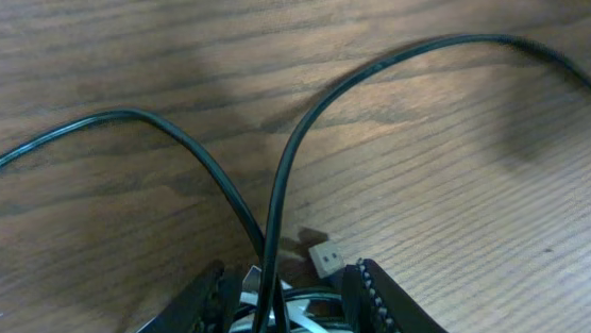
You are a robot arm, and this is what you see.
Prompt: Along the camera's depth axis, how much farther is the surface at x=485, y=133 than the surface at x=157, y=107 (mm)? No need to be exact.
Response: 33

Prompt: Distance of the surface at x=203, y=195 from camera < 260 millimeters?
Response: yep

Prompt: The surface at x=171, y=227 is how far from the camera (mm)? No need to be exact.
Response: 135

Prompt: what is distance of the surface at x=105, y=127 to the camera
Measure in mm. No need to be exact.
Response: 135

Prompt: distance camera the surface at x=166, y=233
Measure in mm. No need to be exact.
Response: 134

